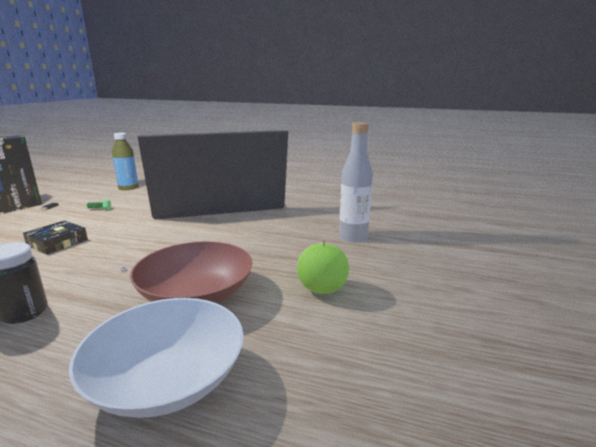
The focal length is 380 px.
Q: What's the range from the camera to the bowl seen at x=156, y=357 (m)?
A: That's 0.455 m.
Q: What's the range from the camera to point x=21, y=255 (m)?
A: That's 0.498 m.
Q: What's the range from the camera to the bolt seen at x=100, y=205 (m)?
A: That's 0.933 m.
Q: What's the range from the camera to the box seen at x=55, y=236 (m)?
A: That's 0.722 m.
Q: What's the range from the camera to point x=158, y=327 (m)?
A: That's 0.478 m.
